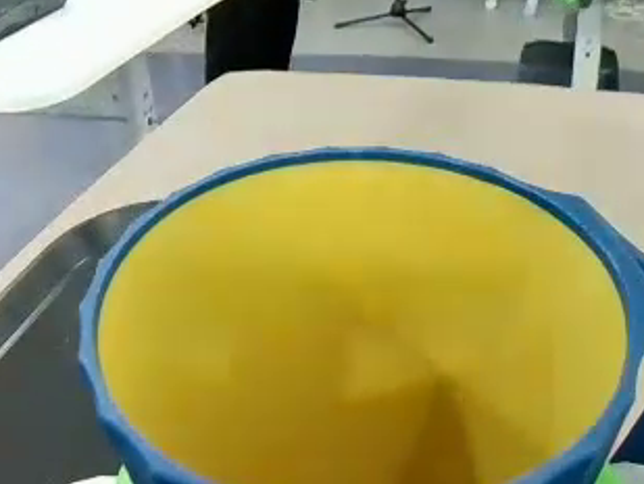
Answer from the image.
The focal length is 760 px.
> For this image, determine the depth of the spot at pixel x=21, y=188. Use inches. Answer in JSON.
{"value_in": 92.2}
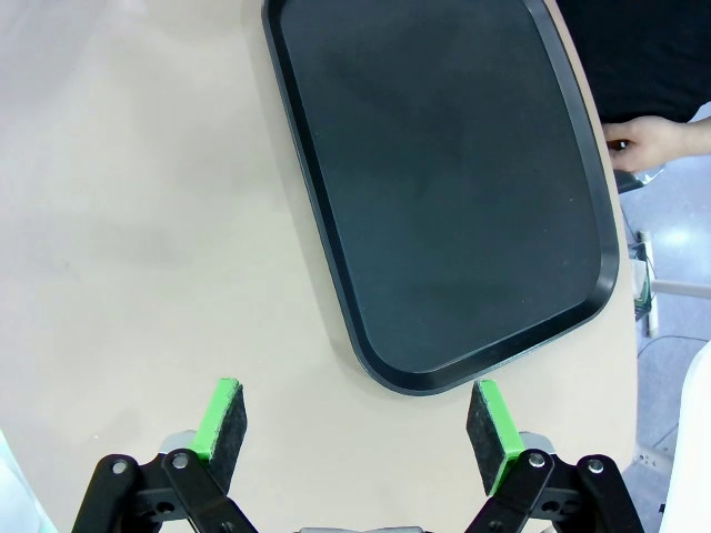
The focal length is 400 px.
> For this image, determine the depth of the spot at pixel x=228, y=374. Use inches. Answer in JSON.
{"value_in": 10.2}
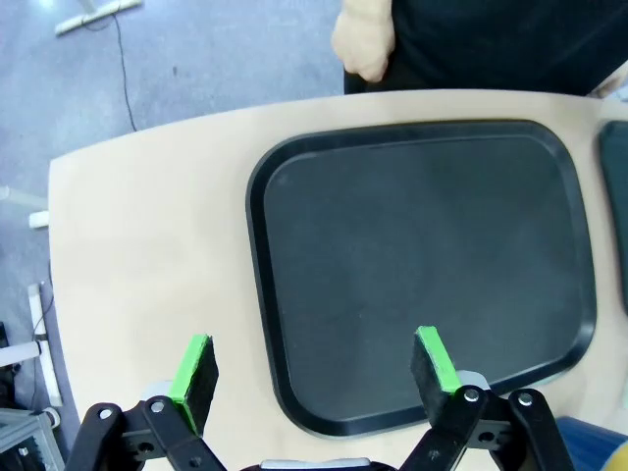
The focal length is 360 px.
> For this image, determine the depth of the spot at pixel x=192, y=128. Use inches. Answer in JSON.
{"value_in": 12.1}
